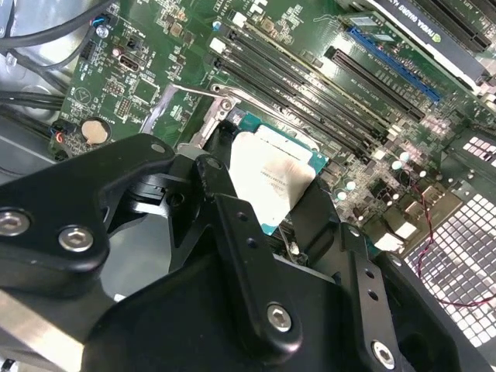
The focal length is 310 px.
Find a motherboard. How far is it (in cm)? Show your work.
Position in the image: (335, 73)
Edge pixels: (94, 37), (467, 127)
Span in pixels = √((467 − 94)² + (127 − 37)²) = 384 px
True span ≈ 30.0 cm
Distance = focal length × true span / span in pixels = 310 × 30.0 / 384 = 24.2 cm
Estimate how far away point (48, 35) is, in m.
0.166
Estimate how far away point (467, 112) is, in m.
0.212
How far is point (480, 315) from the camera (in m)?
0.198
